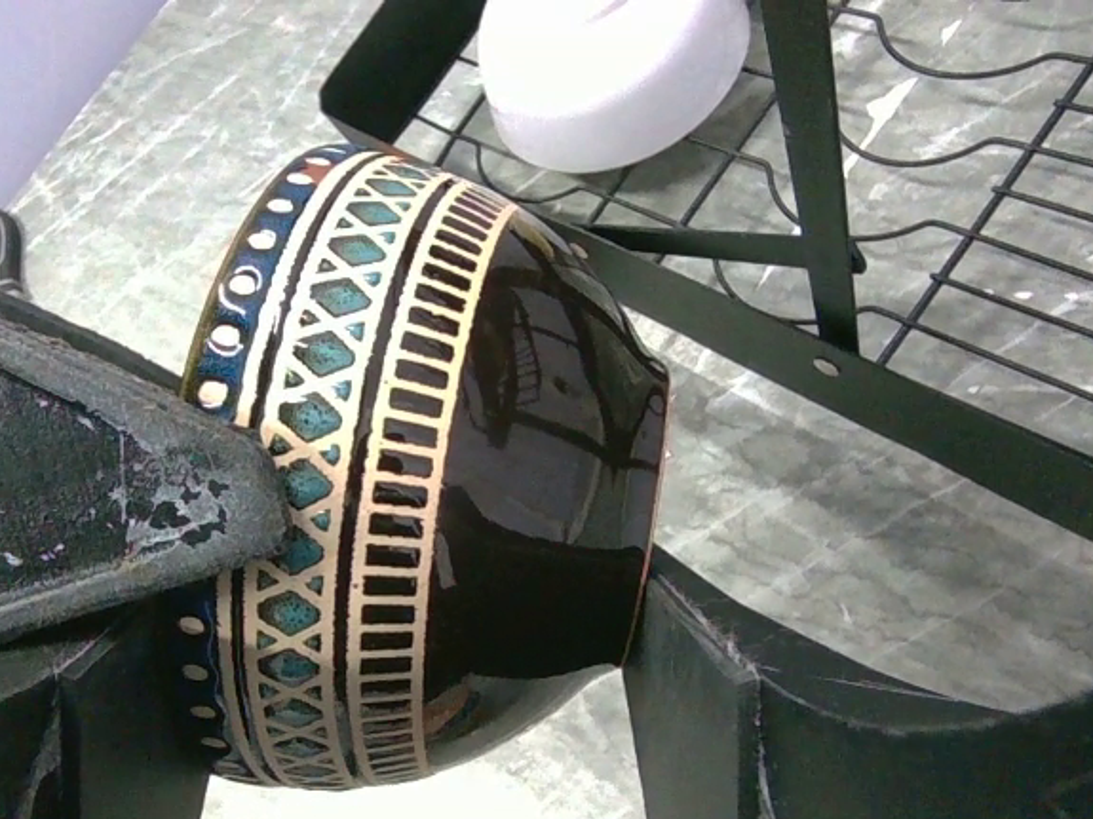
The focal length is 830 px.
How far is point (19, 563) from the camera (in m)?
0.092
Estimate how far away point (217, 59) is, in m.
0.536
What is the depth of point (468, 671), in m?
0.107
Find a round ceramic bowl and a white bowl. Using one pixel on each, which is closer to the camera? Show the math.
Round ceramic bowl: at (434, 371), depth ≈ 10.1 cm
White bowl: at (607, 71), depth ≈ 30.0 cm
Comparison: 10.1 < 30.0
Closer: round ceramic bowl
